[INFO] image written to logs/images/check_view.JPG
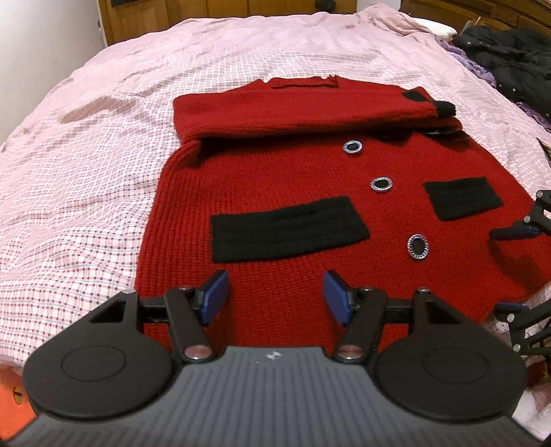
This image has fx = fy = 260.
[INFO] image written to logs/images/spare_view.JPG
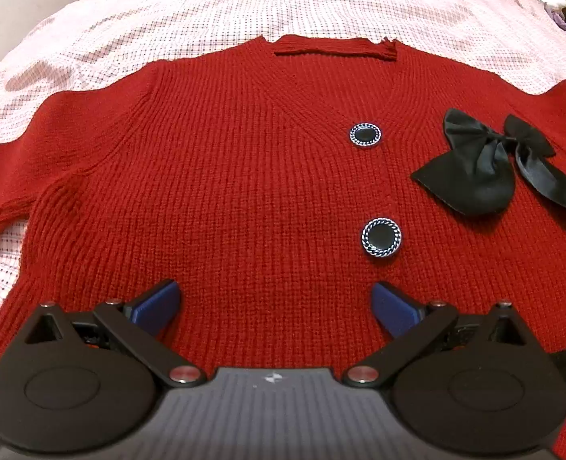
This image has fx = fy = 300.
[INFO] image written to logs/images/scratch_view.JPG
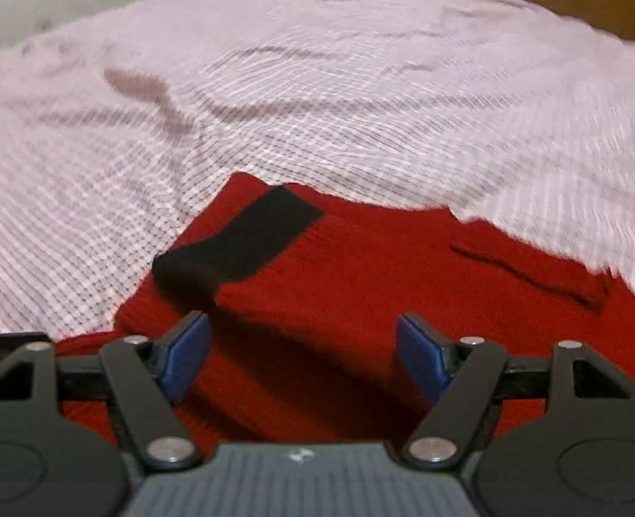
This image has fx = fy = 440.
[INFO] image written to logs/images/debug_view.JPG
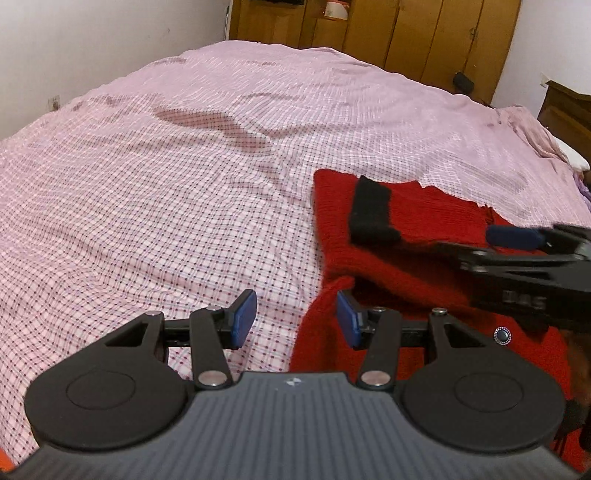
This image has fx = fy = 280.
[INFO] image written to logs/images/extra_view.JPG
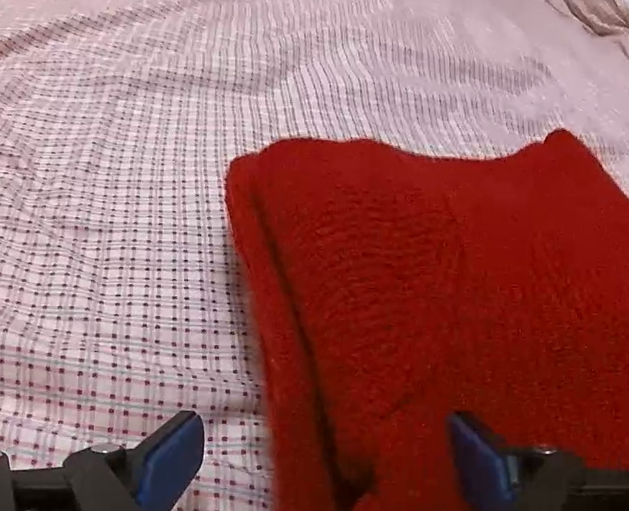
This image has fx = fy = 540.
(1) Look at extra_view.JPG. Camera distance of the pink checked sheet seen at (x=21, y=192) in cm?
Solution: 26.9
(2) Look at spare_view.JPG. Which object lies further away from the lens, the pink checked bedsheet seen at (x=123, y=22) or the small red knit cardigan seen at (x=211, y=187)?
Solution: pink checked bedsheet
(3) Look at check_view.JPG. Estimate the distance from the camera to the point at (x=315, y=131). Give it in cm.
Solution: 28.7
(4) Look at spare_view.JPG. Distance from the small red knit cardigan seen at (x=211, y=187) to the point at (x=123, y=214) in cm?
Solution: 5.6
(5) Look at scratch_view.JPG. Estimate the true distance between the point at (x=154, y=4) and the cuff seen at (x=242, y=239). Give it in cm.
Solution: 79.8
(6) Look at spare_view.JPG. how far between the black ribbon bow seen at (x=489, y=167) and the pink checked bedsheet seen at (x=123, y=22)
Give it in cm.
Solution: 55.6
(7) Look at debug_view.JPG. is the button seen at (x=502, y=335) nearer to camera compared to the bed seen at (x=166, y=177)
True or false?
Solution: true
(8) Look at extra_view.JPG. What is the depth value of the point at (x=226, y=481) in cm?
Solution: 17.9
